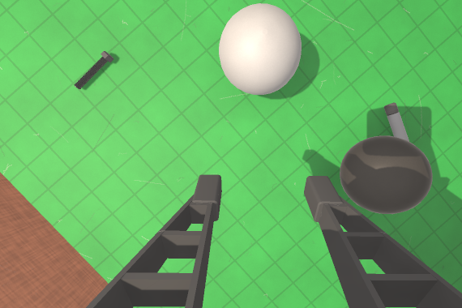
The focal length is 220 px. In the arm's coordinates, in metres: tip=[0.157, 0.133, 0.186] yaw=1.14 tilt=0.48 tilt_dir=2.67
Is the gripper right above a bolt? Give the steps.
Bolt: at (94, 70)
Going straight down, the gripper lands at: (247, 162)
Error right in the picture: about -0.143 m
Error up in the picture: about 0.084 m
Picture right, in the arm's axes = (cos(yaw), sin(yaw)) = (cos(1.14), sin(1.14)) = (0.418, 0.909)
Picture up, in the arm's axes = (-sin(yaw), cos(yaw)) = (-0.909, 0.418)
Move = error right * picture right + error up * picture up = -0.143 * (0.418, 0.909) + 0.084 * (-0.909, 0.418) = (-0.136, -0.095) m
Goal = tip + move = (0.157, 0.133) + (-0.136, -0.095) = (0.021, 0.038) m
Distance to move = sqrt((-0.136)^2 + (-0.095)^2) = 0.166 m
Lined up (within 0.02 m)? 0.166 >= 0.02, so no
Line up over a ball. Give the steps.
Ball: at (260, 48)
Going straight down, the gripper lands at: (247, 162)
Error right in the picture: about 0.004 m
Error up in the picture: about 0.082 m
Picture right, in the arm's axes = (cos(yaw), sin(yaw)) = (cos(1.14), sin(1.14)) = (0.418, 0.909)
Picture up, in the arm's axes = (-sin(yaw), cos(yaw)) = (-0.909, 0.418)
Move = error right * picture right + error up * picture up = 0.004 * (0.418, 0.909) + 0.082 * (-0.909, 0.418) = (-0.073, 0.038) m
Goal = tip + move = (0.157, 0.133) + (-0.073, 0.038) = (0.084, 0.171) m
Distance to move = sqrt((-0.073)^2 + 0.038^2) = 0.082 m
Lined up already (within 0.02 m)? 0.082 >= 0.02, so no
